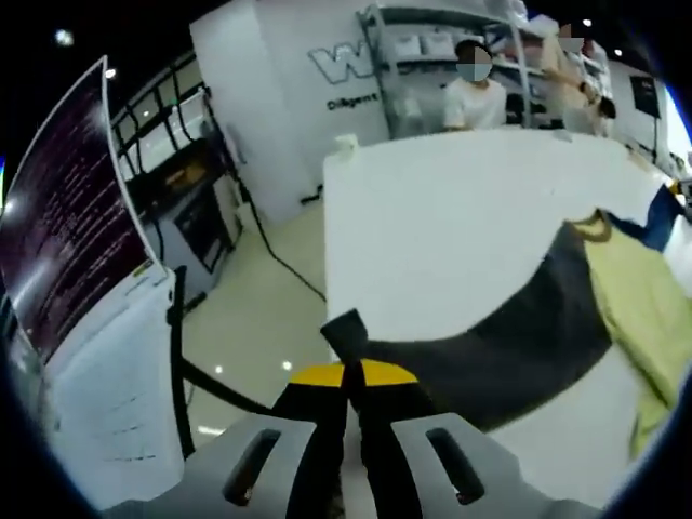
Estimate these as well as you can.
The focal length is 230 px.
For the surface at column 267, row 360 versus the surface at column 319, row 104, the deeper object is the surface at column 319, row 104.
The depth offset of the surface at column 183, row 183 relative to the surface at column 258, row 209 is -80.1 centimetres.
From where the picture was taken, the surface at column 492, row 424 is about 12.1 centimetres away.
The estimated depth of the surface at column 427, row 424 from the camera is 5.5 centimetres.
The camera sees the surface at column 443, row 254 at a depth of 28.8 centimetres.
